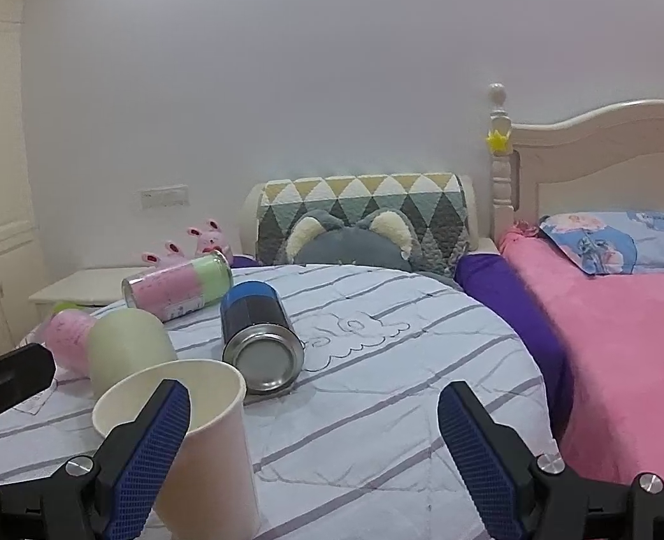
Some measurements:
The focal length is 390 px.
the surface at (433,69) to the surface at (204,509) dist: 52.5 in.
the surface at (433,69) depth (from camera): 45.5 in.
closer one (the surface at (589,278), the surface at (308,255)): The surface at (589,278).
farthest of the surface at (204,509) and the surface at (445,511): The surface at (445,511).
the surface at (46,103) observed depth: 58.1 in.
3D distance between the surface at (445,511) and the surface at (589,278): 34.3 in.
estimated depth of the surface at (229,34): 48.7 in.
